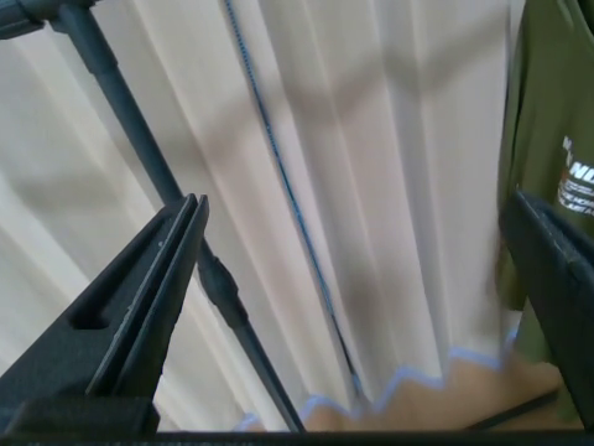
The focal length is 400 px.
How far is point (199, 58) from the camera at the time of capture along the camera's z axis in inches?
23.01

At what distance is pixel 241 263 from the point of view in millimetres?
857

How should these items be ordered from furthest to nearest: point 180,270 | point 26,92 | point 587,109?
1. point 26,92
2. point 587,109
3. point 180,270

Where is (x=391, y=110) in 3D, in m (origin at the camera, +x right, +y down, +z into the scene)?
(0.150, -0.178, 0.636)

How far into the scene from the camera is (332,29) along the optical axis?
1.932 feet

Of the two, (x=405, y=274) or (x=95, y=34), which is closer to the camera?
(x=95, y=34)

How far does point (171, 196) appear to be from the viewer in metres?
0.377

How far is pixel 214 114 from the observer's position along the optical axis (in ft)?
2.109

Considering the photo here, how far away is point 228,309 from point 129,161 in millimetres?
295

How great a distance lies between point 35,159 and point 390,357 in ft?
3.136

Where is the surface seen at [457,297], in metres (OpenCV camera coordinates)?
(0.407, 0.190, 1.010)

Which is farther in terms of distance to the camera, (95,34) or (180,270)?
(95,34)

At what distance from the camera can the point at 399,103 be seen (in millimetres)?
639

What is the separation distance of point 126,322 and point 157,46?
58.8cm

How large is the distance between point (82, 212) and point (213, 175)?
0.223 metres

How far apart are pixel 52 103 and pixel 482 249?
0.846 m

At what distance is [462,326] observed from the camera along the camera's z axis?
42.42 inches

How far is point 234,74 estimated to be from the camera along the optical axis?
57.9cm

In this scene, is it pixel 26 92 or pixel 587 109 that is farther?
pixel 26 92

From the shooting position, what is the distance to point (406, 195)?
73.9 centimetres

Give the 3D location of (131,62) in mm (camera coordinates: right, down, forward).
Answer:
(-232, -226, 586)

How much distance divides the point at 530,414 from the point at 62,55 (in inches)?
48.44

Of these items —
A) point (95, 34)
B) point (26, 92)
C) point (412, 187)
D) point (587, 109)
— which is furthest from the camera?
point (412, 187)
